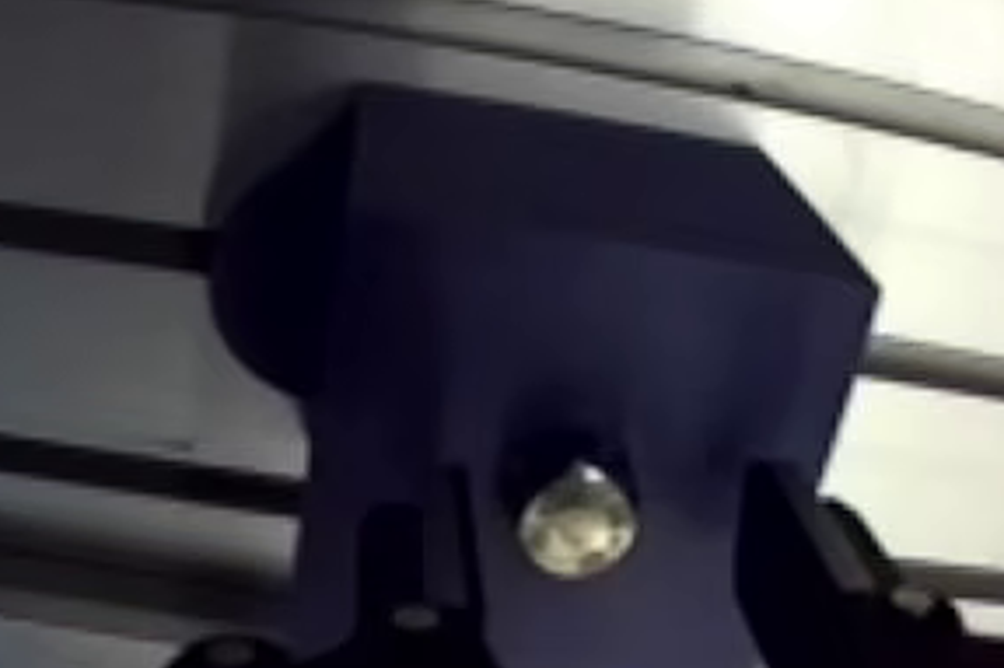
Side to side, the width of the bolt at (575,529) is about 0.016 m.
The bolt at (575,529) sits 0.180 m from the camera.
